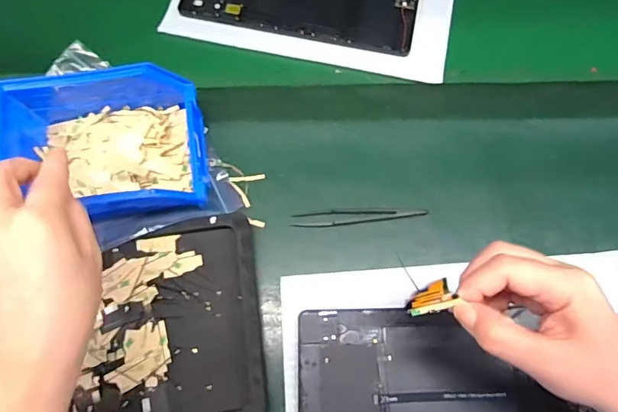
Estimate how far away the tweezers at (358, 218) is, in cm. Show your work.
Edge pixels: (290, 223), (423, 209)
Actual span parallel to the image plane: about 11.4 cm
Span in the image = sqrt((423 - 290)^2 + (223 - 209)^2) = 134 px
Focal length: about 450 px
Distance from the camera = focal length * actual span / span in the image = 450 * 11.4 / 134 = 38.3 cm
